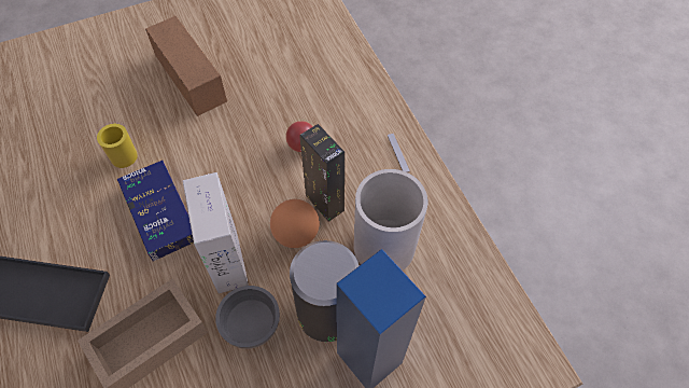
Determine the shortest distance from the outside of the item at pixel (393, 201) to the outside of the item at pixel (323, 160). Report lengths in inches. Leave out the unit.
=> 1.2
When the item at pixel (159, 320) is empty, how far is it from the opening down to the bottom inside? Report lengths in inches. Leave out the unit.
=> 1.0
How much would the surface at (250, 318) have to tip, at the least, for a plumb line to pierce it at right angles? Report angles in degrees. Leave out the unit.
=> 0
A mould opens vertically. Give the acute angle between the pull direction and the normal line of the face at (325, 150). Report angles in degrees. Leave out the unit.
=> 1
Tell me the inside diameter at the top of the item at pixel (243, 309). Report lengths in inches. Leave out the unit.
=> 2.4
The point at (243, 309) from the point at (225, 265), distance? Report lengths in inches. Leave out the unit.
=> 2.7
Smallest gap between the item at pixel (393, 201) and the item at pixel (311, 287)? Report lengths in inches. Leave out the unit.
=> 1.4
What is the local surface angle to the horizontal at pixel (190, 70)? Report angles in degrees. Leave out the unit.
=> 0
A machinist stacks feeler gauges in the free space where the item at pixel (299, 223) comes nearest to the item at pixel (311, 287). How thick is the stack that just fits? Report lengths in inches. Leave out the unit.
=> 1.7
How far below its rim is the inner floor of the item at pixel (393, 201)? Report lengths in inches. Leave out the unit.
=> 4.1
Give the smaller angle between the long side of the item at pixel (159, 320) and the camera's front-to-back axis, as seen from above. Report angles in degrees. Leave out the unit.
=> 51
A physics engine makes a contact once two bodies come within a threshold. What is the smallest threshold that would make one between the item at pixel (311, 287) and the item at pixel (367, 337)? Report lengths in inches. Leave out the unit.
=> 0.3
